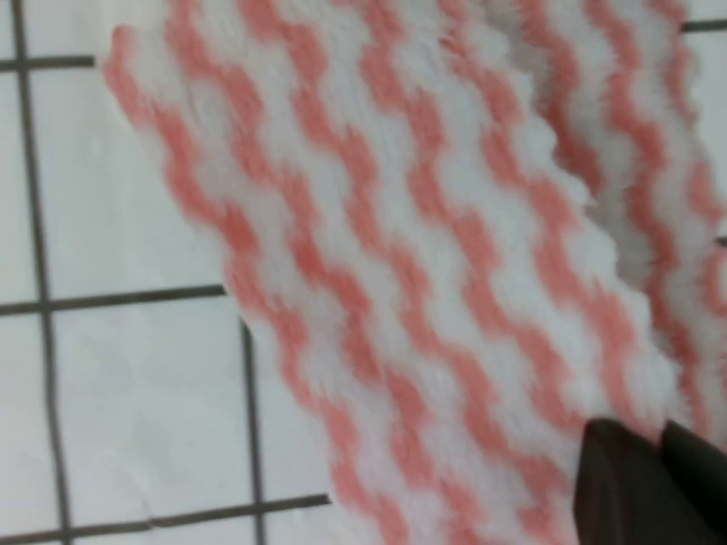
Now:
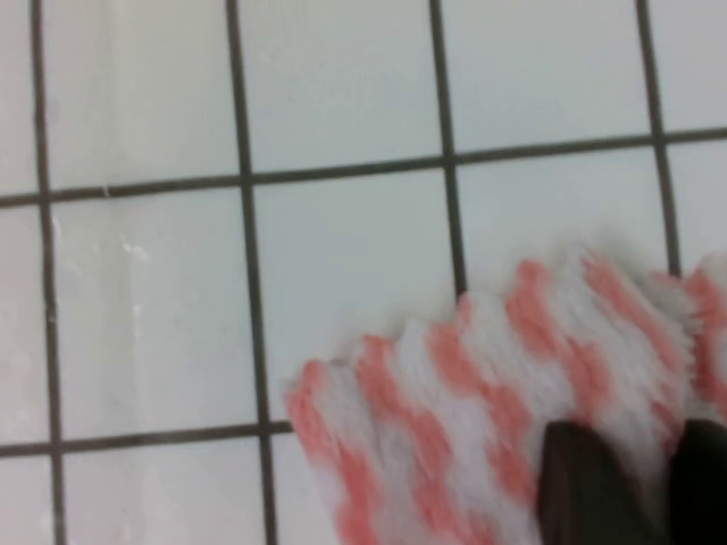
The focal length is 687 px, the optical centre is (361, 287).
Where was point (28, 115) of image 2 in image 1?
out of view
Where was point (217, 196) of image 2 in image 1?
out of view
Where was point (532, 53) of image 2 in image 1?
out of view
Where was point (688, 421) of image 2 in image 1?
on the gripper
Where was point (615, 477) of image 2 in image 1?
on the gripper
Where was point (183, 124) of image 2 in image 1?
out of view
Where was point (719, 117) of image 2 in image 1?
out of view
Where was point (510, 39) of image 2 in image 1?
out of view
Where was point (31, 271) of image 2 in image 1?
out of view
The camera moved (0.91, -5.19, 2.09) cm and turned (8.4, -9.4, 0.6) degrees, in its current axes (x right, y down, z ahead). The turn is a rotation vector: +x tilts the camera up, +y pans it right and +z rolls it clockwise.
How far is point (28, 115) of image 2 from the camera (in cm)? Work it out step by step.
Match in image 1: out of view, so can't triangulate
Estimated depth ≈ 13.3 cm
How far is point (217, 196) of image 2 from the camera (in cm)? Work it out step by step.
Match in image 1: out of view, so can't triangulate
Estimated depth ≈ 12.7 cm
